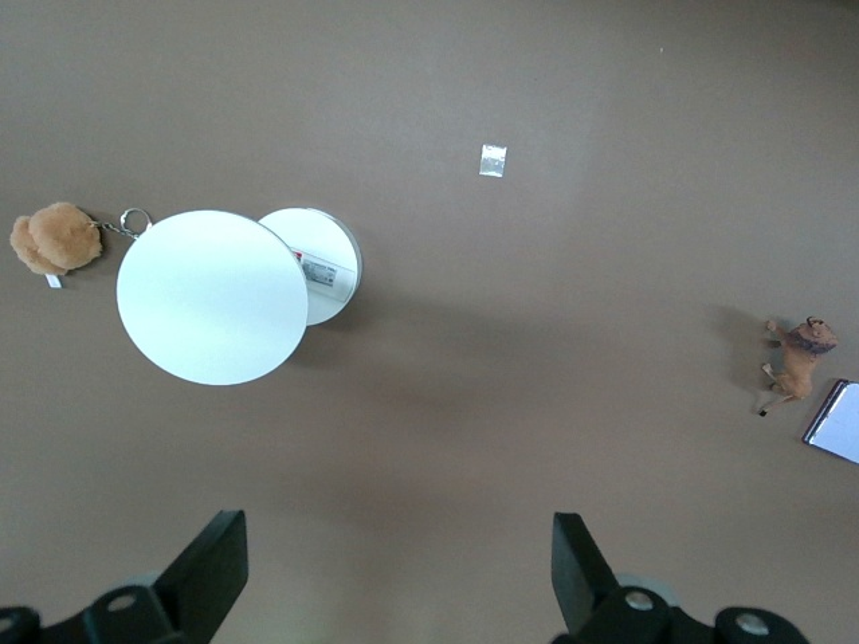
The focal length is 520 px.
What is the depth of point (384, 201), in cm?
53.6
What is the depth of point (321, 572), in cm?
63.5
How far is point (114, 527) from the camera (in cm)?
61.4
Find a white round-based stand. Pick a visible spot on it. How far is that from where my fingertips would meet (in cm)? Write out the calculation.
Where the fingertips would meet: pixel (401, 524), depth ≈ 16.4 cm
White round-based stand: pixel (324, 244), depth ≈ 51.2 cm
Forward = object depth - fingertip depth = 51.2 - 16.4 = 34.8 cm
Right of the fingertips ≈ -9.8 cm
Down from the fingertips ≈ -14.4 cm
Straight-line distance = √(forward² + right² + down²) = √(34.8² + (-9.8)² + (-14.4)²) = 38.9 cm
